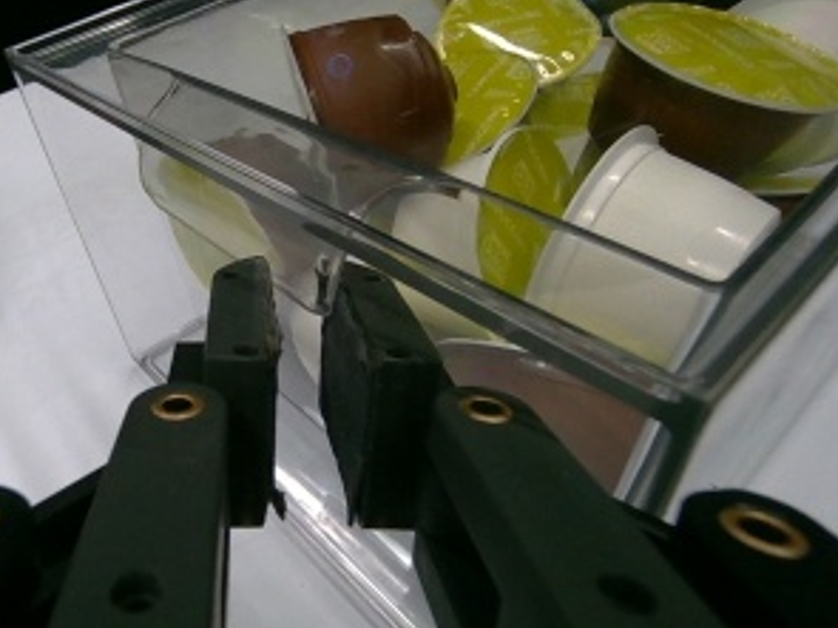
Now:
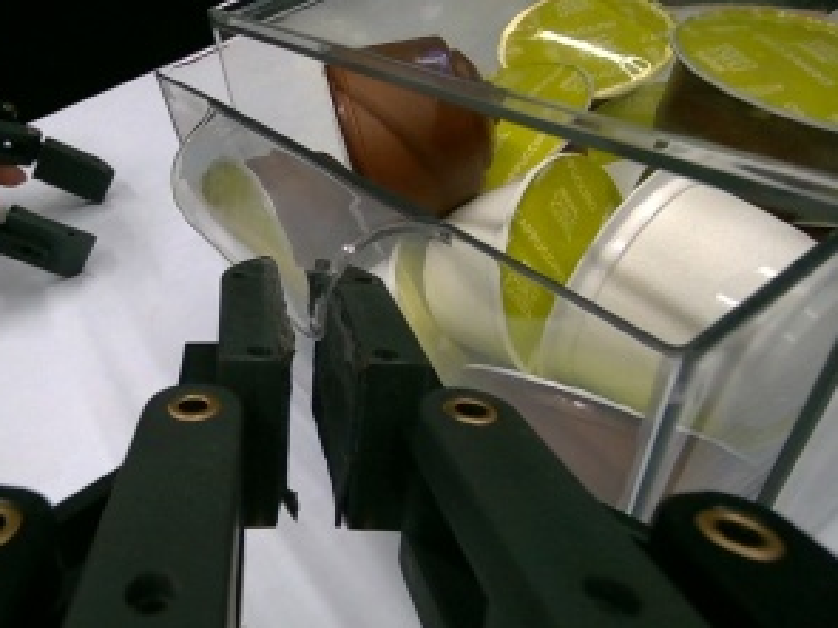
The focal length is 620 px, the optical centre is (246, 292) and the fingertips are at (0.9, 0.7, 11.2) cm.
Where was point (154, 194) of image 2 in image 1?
[8, 226]
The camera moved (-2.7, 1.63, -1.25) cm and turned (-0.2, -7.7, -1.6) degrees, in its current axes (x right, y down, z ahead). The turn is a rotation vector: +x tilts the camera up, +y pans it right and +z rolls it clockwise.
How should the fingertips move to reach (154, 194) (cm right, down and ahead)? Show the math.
In image 1: (8, 226)
Lens distortion: small
Without the rotation = (8, 226) rotated by (0.2, 7.7, 1.6) degrees = (101, 221)
Parallax in x = 101 − 154 = -53 px
Pixels from centre = 101 − 246 = -145 px
Depth = (focal length × move right − pixels from centre × move ahead) / parallax = (620 × (-2.7) − (-145) × (-1.25)) / (-53) = (-1674 − 181.25) / (-53) = -1855.25 / (-53) = 35.0 cm
Right of the camera = (x − centre x) × depth / focal length = (154 − 246) × 35.0 / 620 = -5.2 cm
Down from the camera = (y − centre y) × depth / focal length = (194 − 292) × 35.0 / 620 = -5.5 cm
Offset = (right, down, depth) − fingertips = (-5.2, -5.5, 35.0) − (0.9, 0.7, 11.2) = (-6.1, -6.2, 23.8) cm
Between the fingers? no
